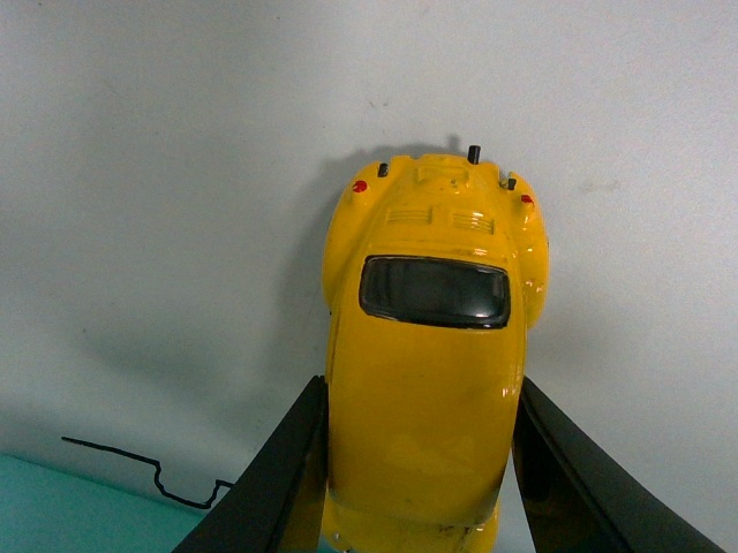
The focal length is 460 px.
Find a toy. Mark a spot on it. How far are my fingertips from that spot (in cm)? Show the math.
Where the fingertips would meet: at (409, 380), depth ≈ 10.2 cm
Toy: at (436, 258), depth ≈ 8.2 cm
Ahead = object depth − fingertip depth = 8.2 − 10.2 = -2.0 cm
Right of the fingertips ≈ 0.3 cm
Down from the fingertips ≈ -2.6 cm
Total distance = √(ahead² + right² + down²) = √((-2.0)² + 0.3² + (-2.6)²) = 3.3 cm
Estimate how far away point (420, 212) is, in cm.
8.6
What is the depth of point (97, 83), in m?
0.111
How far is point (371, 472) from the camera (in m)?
0.083
